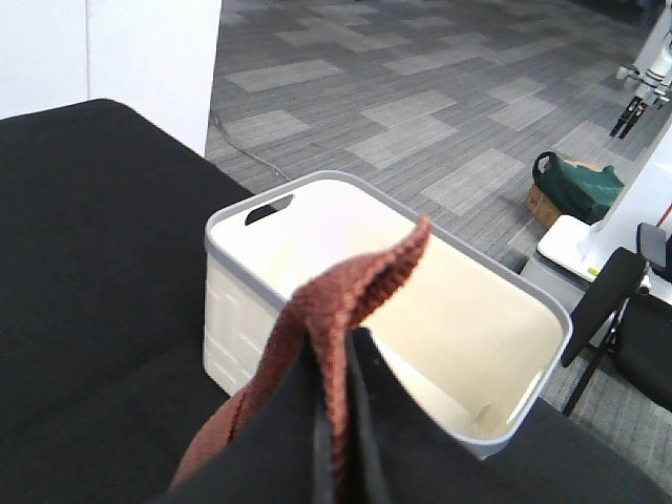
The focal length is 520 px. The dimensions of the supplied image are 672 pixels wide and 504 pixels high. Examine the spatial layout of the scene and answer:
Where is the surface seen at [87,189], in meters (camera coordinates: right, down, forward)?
(-0.414, -0.066, 0.877)

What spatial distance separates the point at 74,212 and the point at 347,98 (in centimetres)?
285.1

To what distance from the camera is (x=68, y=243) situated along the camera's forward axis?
30.19 inches

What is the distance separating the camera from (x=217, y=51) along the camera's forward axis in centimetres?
363.5

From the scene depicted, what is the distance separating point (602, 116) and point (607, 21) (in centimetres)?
383.8

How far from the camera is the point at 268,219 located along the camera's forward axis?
65.1cm

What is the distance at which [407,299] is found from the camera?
0.713 m

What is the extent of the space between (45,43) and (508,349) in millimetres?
990

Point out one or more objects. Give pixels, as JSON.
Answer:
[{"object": "towel", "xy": [353, 284]}]

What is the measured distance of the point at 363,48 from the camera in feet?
14.572

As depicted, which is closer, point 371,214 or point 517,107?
point 371,214

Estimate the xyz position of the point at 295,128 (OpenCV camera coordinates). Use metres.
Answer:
(-0.220, -0.576, 2.973)

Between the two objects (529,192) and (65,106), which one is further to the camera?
(529,192)

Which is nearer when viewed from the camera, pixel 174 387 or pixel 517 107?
pixel 174 387

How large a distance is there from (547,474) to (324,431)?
680mm

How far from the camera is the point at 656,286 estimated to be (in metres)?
1.732

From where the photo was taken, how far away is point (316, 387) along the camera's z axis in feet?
0.290

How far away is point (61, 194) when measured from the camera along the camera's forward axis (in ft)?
2.791
